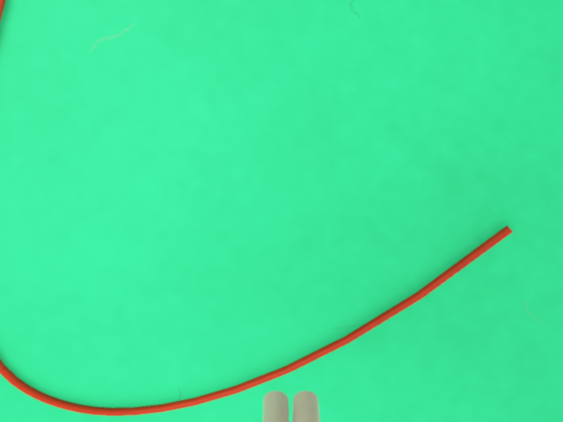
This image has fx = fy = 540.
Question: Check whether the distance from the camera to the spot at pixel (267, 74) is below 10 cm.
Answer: no

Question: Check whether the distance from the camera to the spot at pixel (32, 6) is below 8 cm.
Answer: no

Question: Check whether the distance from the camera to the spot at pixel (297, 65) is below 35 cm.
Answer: yes

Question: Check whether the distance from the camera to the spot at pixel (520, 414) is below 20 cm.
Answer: no

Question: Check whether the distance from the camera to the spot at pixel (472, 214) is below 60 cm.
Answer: yes

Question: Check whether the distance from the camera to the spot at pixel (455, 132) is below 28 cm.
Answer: yes

